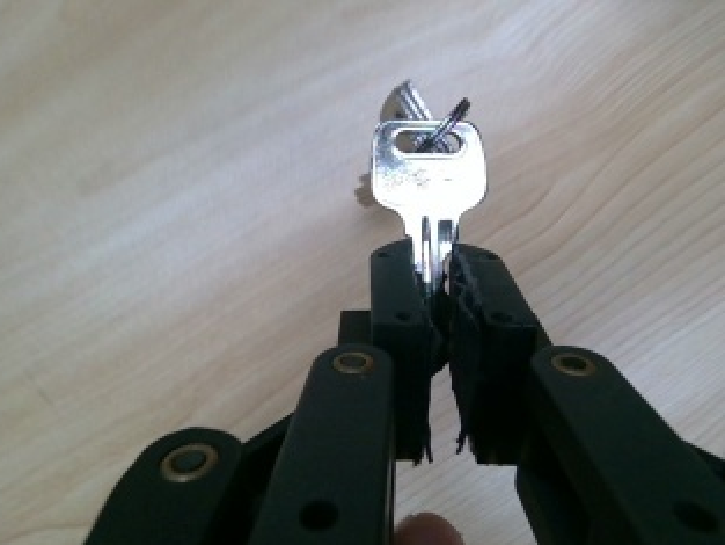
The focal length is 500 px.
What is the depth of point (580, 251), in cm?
19.3
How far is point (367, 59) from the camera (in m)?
0.18
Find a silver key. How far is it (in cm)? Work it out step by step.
Location: (427, 184)
Edge pixels: (428, 121), (428, 295)
Apparent size = 295 - 121 = 174 px
True size ≈ 4.4 cm
Distance = focal length * true size / apparent size = 500 * 4.4 / 174 = 12.6 cm
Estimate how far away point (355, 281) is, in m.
0.19
